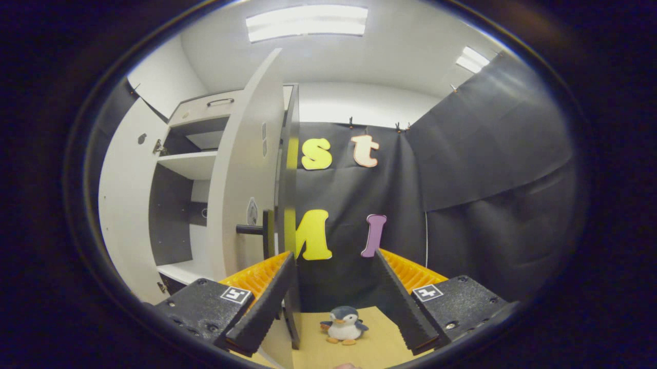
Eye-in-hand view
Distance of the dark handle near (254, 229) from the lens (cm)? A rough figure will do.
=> That's 19cm.
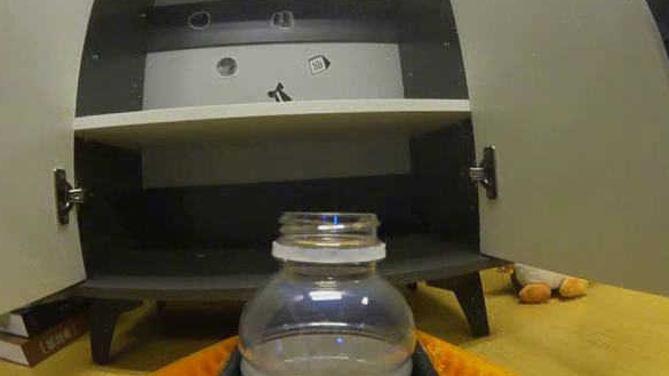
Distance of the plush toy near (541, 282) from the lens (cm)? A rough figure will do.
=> That's 47cm.
